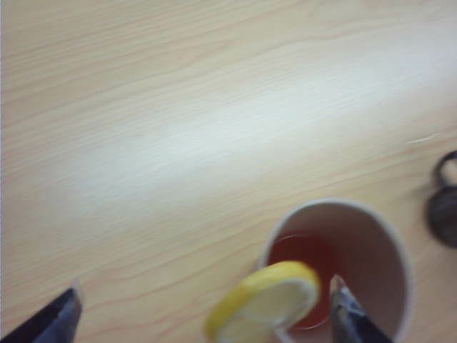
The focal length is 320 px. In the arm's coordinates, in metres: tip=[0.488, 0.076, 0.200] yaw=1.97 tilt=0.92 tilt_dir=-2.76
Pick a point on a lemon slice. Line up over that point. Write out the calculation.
Lemon slice: at (264, 303)
Where the gripper would land: (207, 305)
Offset right in the image ≈ 0.022 m
Offset up in the image ≈ 0.001 m
Image right, in the arm's axes = (cos(yaw), sin(yaw)) = (cos(1.97), sin(1.97)) = (-0.389, 0.921)
Image up, in the arm's axes = (-sin(yaw), cos(yaw)) = (-0.921, -0.389)
Move = offset right · image right + offset up · image up = 0.022 · (-0.389, 0.921) + 0.001 · (-0.921, -0.389) = (-0.009, 0.020) m
New position = tip + move = (0.488, 0.076) + (-0.009, 0.020) = (0.479, 0.096) m
Length of the move = √((-0.009)² + 0.020²) = 0.022 m
Lined up before the move (within 0.02 m)? 0.022 ≥ 0.02, so no
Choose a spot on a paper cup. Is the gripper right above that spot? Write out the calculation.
Paper cup: at (388, 261)
Where the gripper would land: (207, 305)
Offset right in the image ≈ 0.089 m
Offset up in the image ≈ 0.023 m
Image right, in the arm's axes = (cos(yaw), sin(yaw)) = (cos(1.97), sin(1.97)) = (-0.389, 0.921)
Image up, in the arm's axes = (-sin(yaw), cos(yaw)) = (-0.921, -0.389)
Move = offset right · image right + offset up · image up = 0.089 · (-0.389, 0.921) + 0.023 · (-0.921, -0.389) = (-0.056, 0.073) m
New position = tip + move = (0.488, 0.076) + (-0.056, 0.073) = (0.432, 0.149) m
Length of the move = √((-0.056)² + 0.073²) = 0.092 m
Lined up (within 0.02 m)? 0.092 ≥ 0.02, so no
